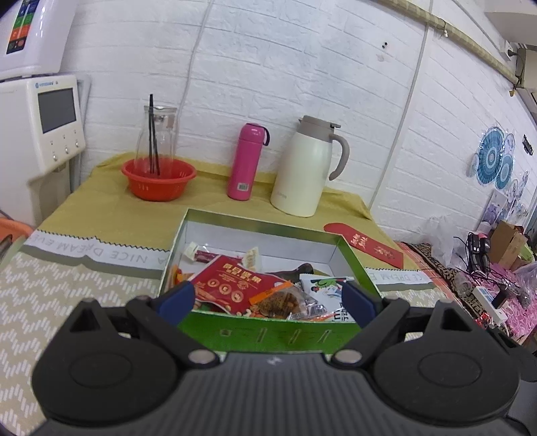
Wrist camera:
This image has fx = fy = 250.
Operator: If the photo were rotated 180 degrees, which side of the orange strip would the red envelope be on, right or left?
A: right B: left
Robot: B
Operator: Suppose a robot labels objects in order along a horizontal pass, and the red packet at [232, 280] gets an earlier label than the red envelope. Did it start at the left or right?
A: left B: right
Robot: A
Operator: If you crop this photo a little at a time from the top edge, which of the pink bottle at [247, 161] or the red envelope gets cut off first?
A: the red envelope B: the pink bottle
Robot: B
Operator: When a scanner sweeps this picture from top to bottom, does it reach the orange strip later than the cream thermos jug?
A: yes B: no
Robot: A
